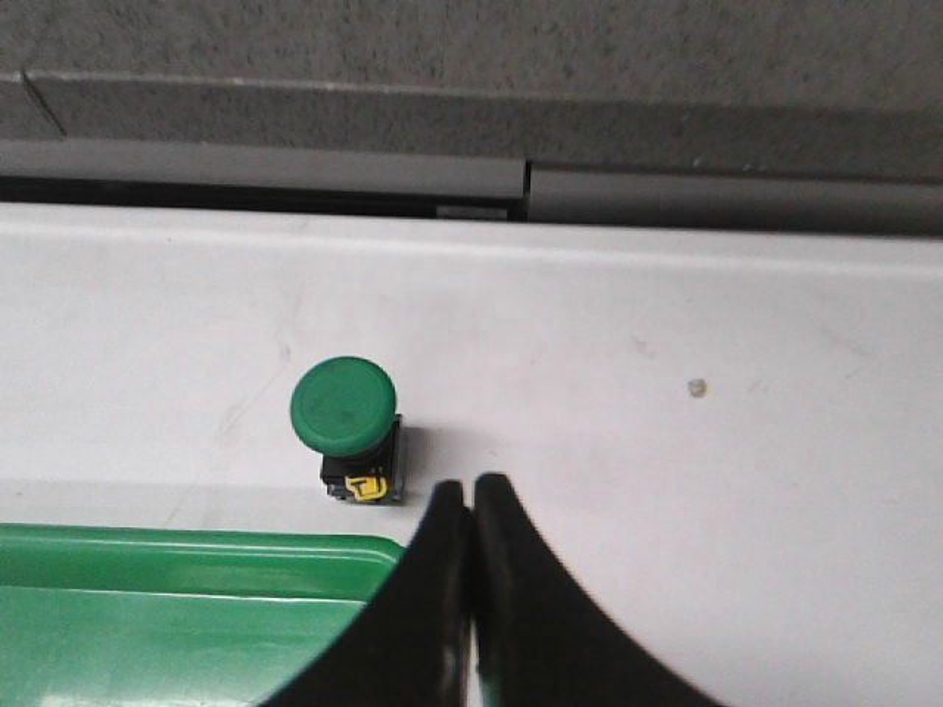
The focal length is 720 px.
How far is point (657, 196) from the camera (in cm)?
38.1
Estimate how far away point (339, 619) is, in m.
0.293
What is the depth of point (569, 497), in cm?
31.8
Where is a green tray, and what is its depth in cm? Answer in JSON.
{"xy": [120, 617], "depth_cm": 29.6}
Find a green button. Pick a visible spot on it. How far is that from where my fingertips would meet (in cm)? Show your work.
Where the fingertips would meet: at (485, 535), depth ≈ 11.7 cm
Green button: at (345, 398), depth ≈ 25.8 cm
Forward = object depth - fingertip depth = 25.8 - 11.7 = 14.1 cm
Right of the fingertips ≈ -4.6 cm
Down from the fingertips ≈ -1.0 cm
Straight-line distance = sqrt(forward^2 + right^2 + down^2) = sqrt(14.1^2 + (-4.6)^2 + (-1.0)^2) = 14.9 cm
